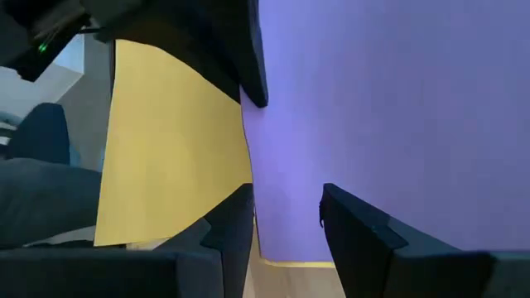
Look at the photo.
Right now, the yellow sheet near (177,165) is 15.2 cm from the gripper tips.
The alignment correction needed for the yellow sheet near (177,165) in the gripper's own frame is 8.7 cm to the left and 3.9 cm down.
